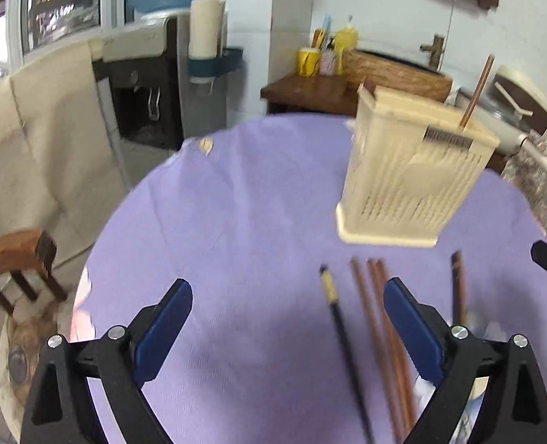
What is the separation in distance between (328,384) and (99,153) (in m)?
0.941

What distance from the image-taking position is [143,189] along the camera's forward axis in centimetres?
31.7

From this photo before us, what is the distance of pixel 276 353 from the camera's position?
7.26 inches

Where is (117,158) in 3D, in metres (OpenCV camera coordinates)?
(-0.605, -0.234, 0.804)

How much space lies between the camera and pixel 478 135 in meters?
0.154

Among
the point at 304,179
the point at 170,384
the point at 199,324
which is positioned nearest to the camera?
the point at 170,384

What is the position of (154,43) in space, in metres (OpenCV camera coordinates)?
(-0.308, -0.440, 0.455)

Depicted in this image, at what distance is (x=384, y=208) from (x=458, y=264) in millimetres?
131

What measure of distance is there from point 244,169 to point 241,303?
0.656 ft

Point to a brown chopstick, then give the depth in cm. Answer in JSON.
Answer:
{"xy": [477, 92], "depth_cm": 17.9}

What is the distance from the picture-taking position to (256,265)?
24.4cm

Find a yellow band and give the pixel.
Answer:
[329,286]

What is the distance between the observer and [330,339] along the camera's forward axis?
7.62 inches

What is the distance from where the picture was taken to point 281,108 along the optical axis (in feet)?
2.534

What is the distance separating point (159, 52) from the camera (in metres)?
0.469

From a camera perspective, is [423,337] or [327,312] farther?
[327,312]

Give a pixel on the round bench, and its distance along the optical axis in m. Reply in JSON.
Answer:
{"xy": [246, 211], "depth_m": 0.295}

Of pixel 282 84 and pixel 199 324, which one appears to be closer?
pixel 199 324

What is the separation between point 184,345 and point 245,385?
61mm

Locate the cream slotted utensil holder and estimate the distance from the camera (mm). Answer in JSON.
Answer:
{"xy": [413, 175], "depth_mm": 197}

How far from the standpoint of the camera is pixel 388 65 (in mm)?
513
